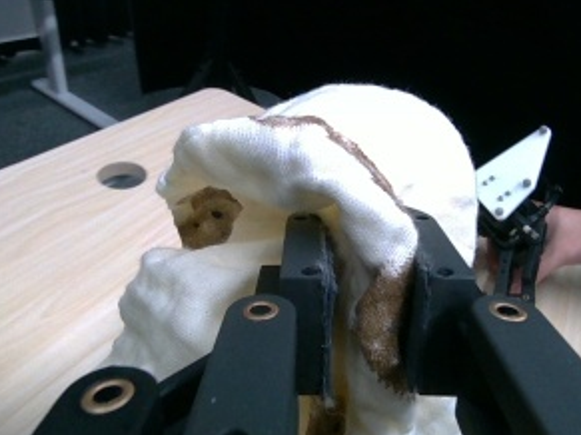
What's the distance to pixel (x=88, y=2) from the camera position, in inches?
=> 84.6 in
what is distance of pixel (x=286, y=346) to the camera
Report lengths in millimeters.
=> 63 mm
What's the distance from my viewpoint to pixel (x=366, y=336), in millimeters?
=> 84 mm
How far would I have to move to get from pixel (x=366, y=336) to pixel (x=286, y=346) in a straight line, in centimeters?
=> 2.7 cm
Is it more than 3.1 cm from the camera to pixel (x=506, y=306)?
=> yes
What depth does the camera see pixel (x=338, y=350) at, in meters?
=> 0.093 m
